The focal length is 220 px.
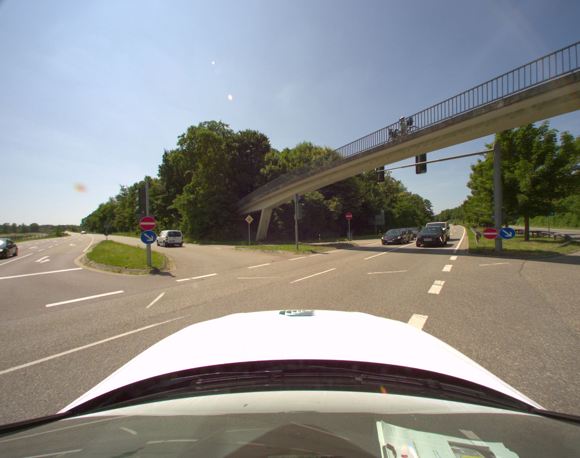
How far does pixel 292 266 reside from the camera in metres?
9.35

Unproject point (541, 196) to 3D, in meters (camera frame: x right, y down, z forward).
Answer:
(17.07, -2.09, 14.95)

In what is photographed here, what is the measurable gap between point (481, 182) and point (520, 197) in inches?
140

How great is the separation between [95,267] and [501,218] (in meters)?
35.7

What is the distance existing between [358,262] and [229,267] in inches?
231

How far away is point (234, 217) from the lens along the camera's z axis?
1317 inches

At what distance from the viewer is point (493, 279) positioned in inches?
226

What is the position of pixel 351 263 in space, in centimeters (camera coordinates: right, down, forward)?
(258, 159, 981)

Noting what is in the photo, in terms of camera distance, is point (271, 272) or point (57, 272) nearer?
point (271, 272)

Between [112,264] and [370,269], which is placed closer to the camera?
[370,269]

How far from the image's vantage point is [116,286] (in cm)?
667

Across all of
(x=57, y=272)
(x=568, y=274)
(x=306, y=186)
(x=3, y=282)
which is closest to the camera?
(x=568, y=274)

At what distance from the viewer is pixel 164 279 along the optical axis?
7671 mm

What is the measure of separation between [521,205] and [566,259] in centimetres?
878

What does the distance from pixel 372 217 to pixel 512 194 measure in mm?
27238

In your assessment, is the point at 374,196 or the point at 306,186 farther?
the point at 374,196

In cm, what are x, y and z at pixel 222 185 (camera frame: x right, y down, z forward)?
(-1117, -655, 3379)

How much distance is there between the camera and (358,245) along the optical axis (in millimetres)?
20326

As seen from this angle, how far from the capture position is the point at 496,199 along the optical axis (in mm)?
17095

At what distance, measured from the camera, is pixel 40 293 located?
20.2 ft

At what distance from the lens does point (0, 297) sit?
598cm

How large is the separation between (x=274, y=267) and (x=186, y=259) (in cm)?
646

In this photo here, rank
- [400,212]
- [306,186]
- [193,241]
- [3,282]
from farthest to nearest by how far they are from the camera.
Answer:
[400,212], [193,241], [306,186], [3,282]
